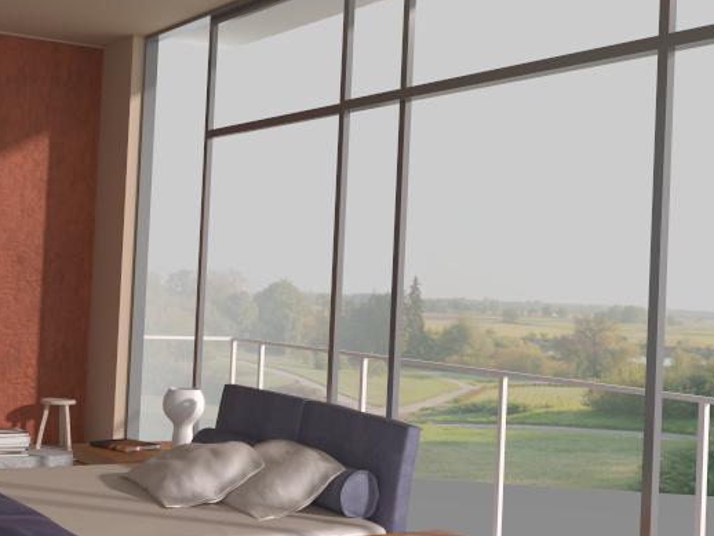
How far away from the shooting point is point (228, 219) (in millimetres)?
25682

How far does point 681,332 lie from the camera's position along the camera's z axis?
2438 centimetres

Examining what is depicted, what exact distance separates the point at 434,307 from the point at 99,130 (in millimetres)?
16608

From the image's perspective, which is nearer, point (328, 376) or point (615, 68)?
point (328, 376)

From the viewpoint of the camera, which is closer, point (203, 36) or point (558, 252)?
point (203, 36)

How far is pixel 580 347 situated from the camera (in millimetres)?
24645

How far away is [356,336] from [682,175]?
7.38m

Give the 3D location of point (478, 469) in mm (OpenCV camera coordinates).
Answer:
(2482, 4085, 24857)

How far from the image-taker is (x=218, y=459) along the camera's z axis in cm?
511

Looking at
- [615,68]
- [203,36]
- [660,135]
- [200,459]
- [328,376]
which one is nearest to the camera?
[660,135]

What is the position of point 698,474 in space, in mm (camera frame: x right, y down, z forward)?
(1424, 862, 5094)

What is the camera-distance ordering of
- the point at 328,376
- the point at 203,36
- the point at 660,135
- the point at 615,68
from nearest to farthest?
1. the point at 660,135
2. the point at 328,376
3. the point at 203,36
4. the point at 615,68

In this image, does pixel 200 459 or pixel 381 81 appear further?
pixel 381 81

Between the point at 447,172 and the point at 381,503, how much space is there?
2049cm

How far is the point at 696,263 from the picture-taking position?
24.4m

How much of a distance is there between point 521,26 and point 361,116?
3755mm

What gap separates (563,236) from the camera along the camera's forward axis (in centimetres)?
2473

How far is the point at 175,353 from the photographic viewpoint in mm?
25768

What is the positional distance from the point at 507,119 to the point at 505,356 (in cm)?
484

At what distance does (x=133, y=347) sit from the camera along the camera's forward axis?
8437 millimetres

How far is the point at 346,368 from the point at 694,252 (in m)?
7.41

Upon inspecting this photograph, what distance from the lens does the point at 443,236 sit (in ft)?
82.3

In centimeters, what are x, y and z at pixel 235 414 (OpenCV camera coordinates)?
(-60, 72, 608)
